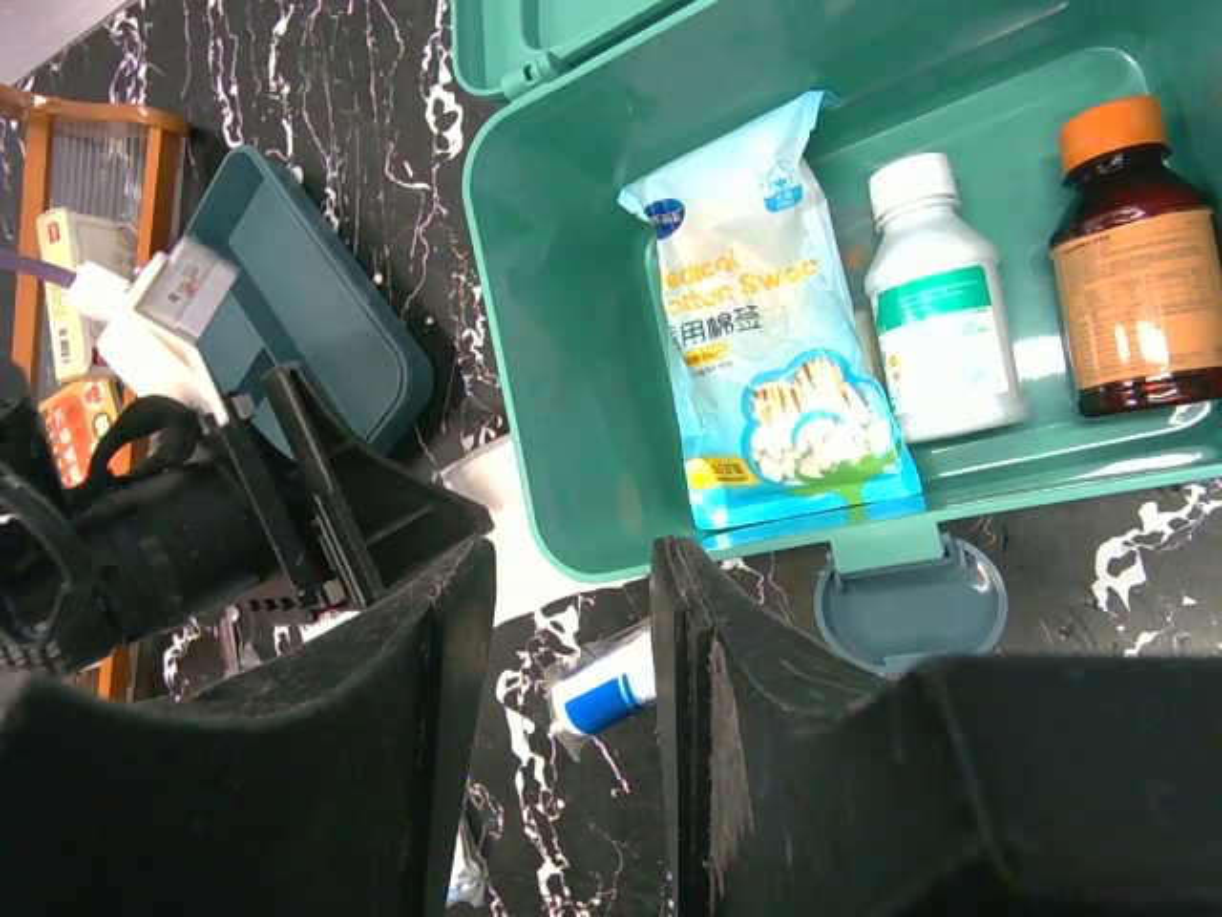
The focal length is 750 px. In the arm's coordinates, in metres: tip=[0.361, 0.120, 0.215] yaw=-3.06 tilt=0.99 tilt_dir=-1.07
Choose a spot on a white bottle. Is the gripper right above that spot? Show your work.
White bottle: pixel (930, 281)
Where the gripper would land: (806, 506)
Error right in the picture ≈ 0.048 m
Error up in the picture ≈ 0.078 m
Picture right, in the arm's axes = (cos(yaw), sin(yaw)) = (cos(-3.06), sin(-3.06)) = (-0.997, -0.082)
Picture up, in the arm's axes = (-sin(yaw), cos(yaw)) = (0.082, -0.997)
Move = error right × picture right + error up × picture up = 0.048 × (-0.997, -0.082) + 0.078 × (0.082, -0.997) = (-0.041, -0.082) m
Target = tip + move = (0.361, 0.120) + (-0.041, -0.082) = (0.320, 0.038) m
Distance to move = √((-0.041)² + (-0.082)²) = 0.092 m
Lined up (within 0.02 m)? 0.092 ≥ 0.02, so no
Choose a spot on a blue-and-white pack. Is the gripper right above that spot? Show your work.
Blue-and-white pack: pixel (787, 425)
Where the gripper would land: (806, 506)
Error right in the picture ≈ -0.004 m
Error up in the picture ≈ 0.031 m
Picture right, in the arm's axes = (cos(yaw), sin(yaw)) = (cos(-3.06), sin(-3.06)) = (-0.997, -0.082)
Picture up, in the arm's axes = (-sin(yaw), cos(yaw)) = (0.082, -0.997)
Move = error right × picture right + error up × picture up = -0.004 × (-0.997, -0.082) + 0.031 × (0.082, -0.997) = (0.007, -0.031) m
Target = tip + move = (0.361, 0.120) + (0.007, -0.031) = (0.368, 0.089) m
Distance to move = √(0.007² + (-0.031)²) = 0.032 m
Lined up (within 0.02 m)? 0.032 ≥ 0.02, so no
